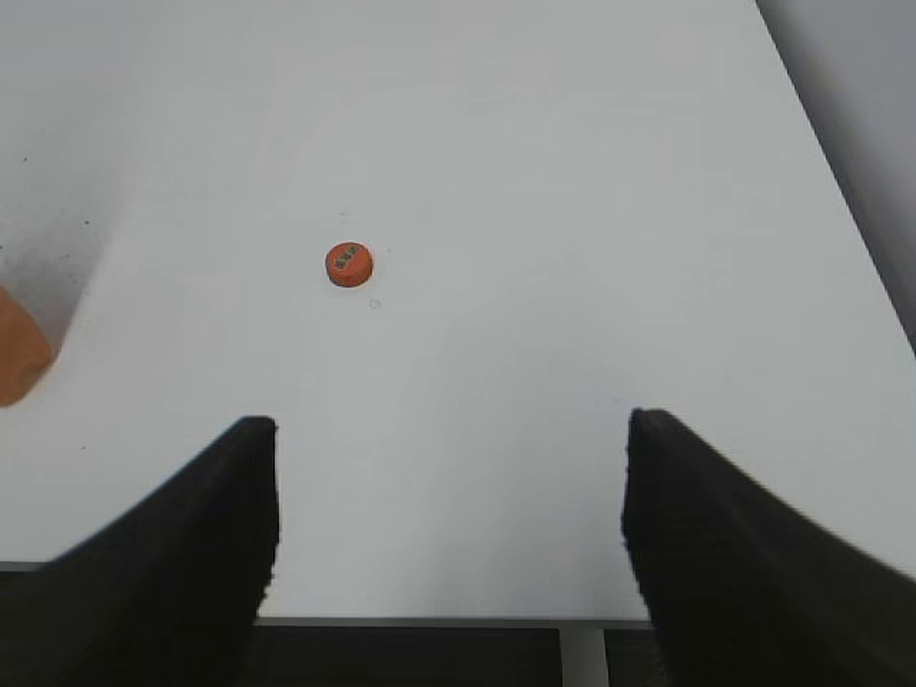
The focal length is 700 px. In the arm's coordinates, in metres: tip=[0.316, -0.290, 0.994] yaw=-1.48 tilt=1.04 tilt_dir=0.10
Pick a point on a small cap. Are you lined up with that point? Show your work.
Small cap: at (348, 264)
Going straight down, the gripper lands at: (455, 674)
Offset right in the picture ≈ -0.063 m
Offset up in the picture ≈ 0.226 m
Picture right, in the arm's axes = (cos(yaw), sin(yaw)) = (cos(-1.48), sin(-1.48)) = (0.091, -0.996)
Picture up, in the arm's axes = (-sin(yaw), cos(yaw)) = (0.996, 0.091)
Move = offset right * picture right + offset up * picture up = -0.063 * (0.091, -0.996) + 0.226 * (0.996, 0.091) = (0.219, 0.083) m
Goal = tip + move = (0.316, -0.290) + (0.219, 0.083) = (0.535, -0.207) m
Length of the move = sqrt(0.219^2 + 0.083^2) = 0.234 m
Lined up (within 0.02 m)? 0.234 >= 0.02, so no
